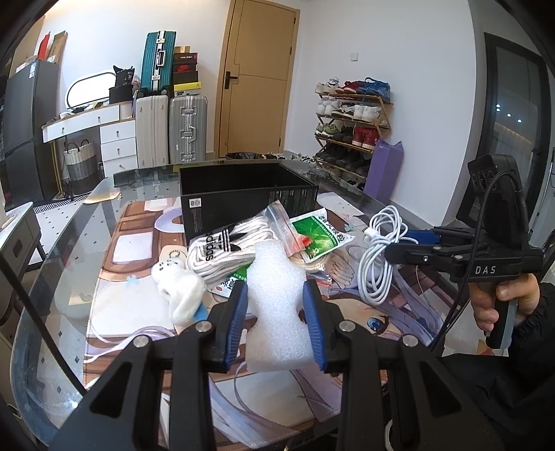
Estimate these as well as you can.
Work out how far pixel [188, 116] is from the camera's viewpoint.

about 4.5 ft

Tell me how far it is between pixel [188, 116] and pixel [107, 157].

about 2.4 ft

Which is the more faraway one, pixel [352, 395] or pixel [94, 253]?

pixel [94, 253]

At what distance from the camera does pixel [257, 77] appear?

about 6.2 ft

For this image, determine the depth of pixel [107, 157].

about 3.9 ft

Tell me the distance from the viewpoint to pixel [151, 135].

about 4.3 ft

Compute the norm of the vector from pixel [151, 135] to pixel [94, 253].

about 5.1 ft

